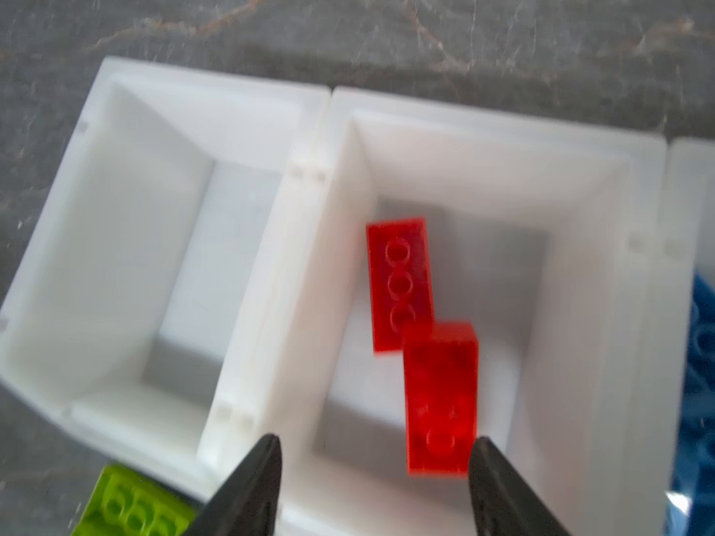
How far is the binned bricks located at (x=439, y=402) located from the surface at (x=681, y=358) (m)? Round it. Leave out the unit.
=> 0.08
How far is the surface at (x=447, y=497) located from the surface at (x=61, y=188) (m)? Round it. Leave out the unit.
=> 0.23
How far is the surface at (x=680, y=163) located from the surface at (x=483, y=364) (m)? Round it. Leave out the unit.
=> 0.11
How far is the surface at (x=16, y=121) located from the surface at (x=194, y=333) (m)? Round it. Leave out the unit.
=> 0.25
The binned bricks located at (x=439, y=402) is how far from the camera (m)? Round it. Leave out the unit.
=> 0.14
Find the distance between the surface at (x=194, y=333) and the camera. Use m. Round it. Leave out the unit.
=> 0.21
Which is closer to where the photo was taken from, the surface at (x=681, y=358) or the surface at (x=483, y=364)?
=> surface at (x=681, y=358)
Does the surface at (x=16, y=121) lie beyond 0.1 m of the camera?
=> Yes.
